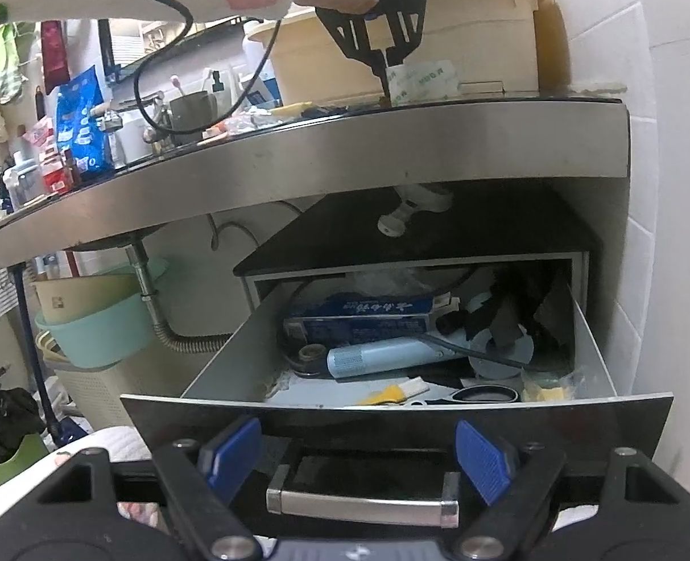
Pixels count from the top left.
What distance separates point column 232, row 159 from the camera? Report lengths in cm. Approx. 40.9 cm.
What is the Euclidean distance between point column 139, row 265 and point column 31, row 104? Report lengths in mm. Approx. 841 mm.
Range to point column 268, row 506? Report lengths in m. Approx. 0.276 m.
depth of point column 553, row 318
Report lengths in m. Approx. 0.401 m.
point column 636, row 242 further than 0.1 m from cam Yes.
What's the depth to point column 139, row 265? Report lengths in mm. Approx. 804 mm.
